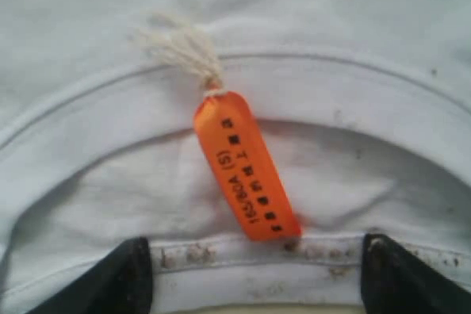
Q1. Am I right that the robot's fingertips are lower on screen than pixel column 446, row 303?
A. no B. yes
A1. A.

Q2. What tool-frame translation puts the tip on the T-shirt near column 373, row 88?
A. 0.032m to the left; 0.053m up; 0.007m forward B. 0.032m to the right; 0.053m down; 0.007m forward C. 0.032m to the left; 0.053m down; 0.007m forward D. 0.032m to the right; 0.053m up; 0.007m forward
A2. D.

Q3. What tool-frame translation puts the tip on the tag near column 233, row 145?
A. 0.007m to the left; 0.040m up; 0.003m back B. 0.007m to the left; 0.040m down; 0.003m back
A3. A.

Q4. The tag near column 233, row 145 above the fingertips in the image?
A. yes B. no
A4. A.

